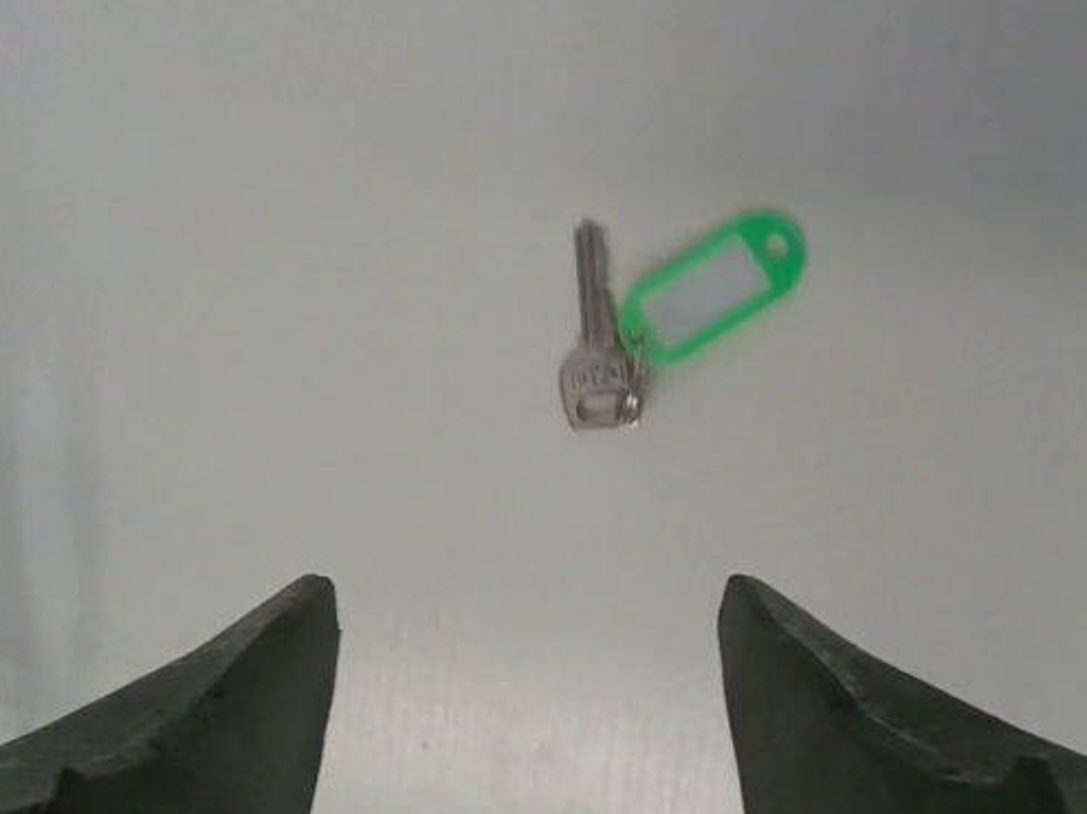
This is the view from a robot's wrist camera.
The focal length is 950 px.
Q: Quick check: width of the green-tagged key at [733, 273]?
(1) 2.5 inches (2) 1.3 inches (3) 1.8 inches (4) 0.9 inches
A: (4) 0.9 inches
